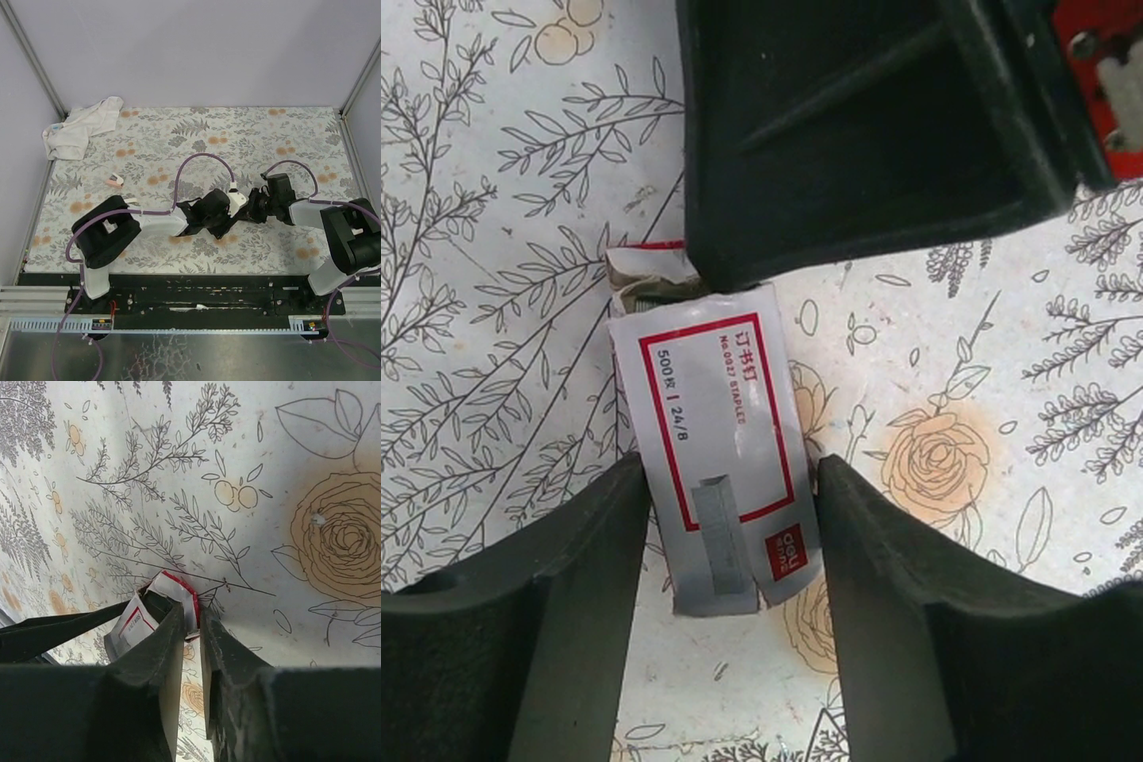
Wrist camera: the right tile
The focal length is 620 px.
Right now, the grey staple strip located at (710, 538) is 2.2 centimeters from the gripper tips.
